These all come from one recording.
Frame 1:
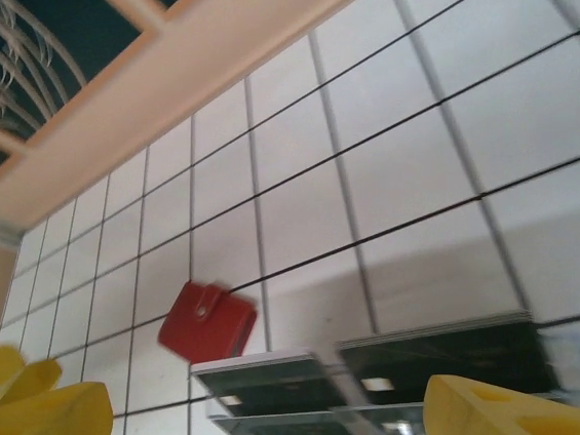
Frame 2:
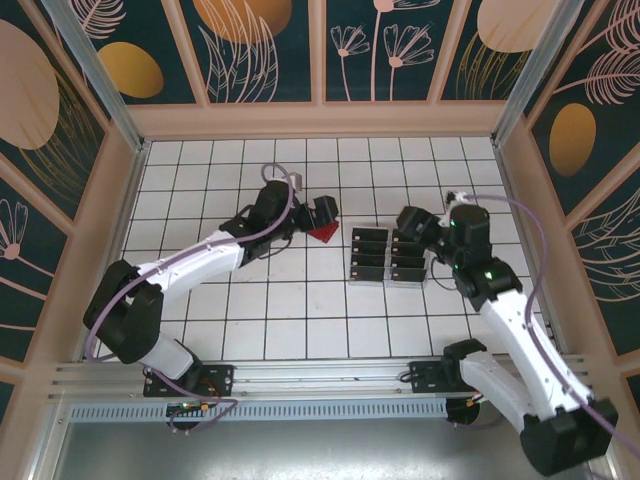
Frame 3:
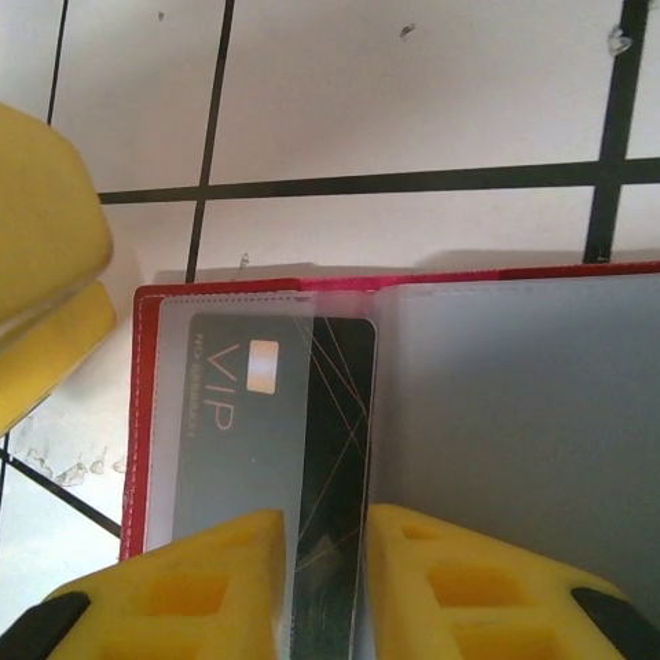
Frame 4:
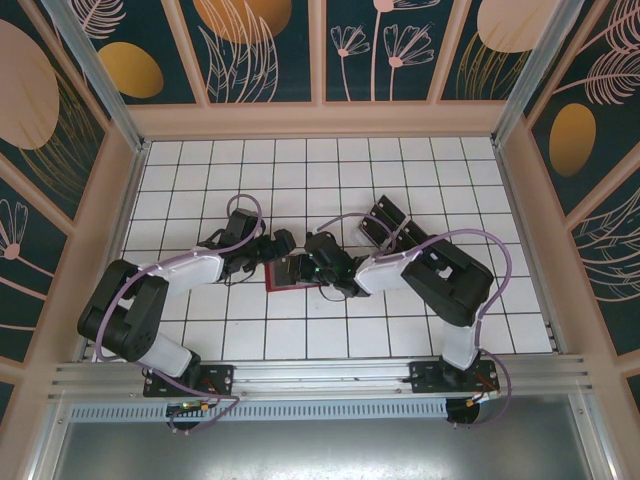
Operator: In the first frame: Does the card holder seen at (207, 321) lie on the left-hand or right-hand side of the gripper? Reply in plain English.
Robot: Hmm, left.
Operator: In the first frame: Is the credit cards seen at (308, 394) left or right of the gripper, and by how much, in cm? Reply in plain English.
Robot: 2.6 centimetres to the right.
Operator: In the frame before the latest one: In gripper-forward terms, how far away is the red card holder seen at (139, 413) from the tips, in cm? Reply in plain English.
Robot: Around 5.3 centimetres forward.
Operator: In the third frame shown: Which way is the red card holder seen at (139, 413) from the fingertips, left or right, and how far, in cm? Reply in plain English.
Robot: For the red card holder seen at (139, 413): 4.9 centimetres to the left.
